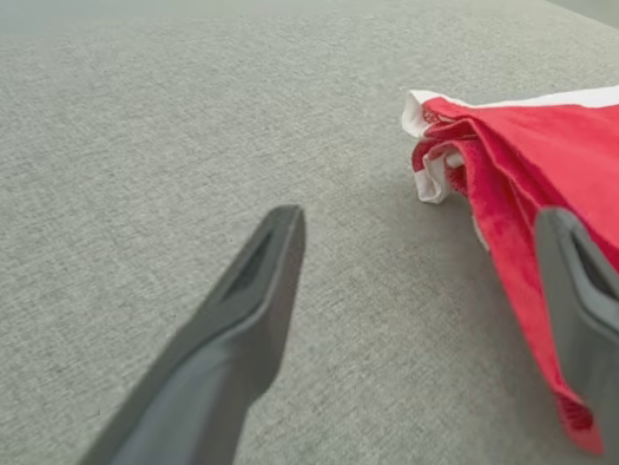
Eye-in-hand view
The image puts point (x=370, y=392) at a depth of 162 millimetres.
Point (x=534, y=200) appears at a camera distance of 175 millimetres.
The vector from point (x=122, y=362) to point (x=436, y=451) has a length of 86 millimetres.
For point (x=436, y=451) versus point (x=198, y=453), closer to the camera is point (x=198, y=453).
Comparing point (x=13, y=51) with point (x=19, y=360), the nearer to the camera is point (x=19, y=360).
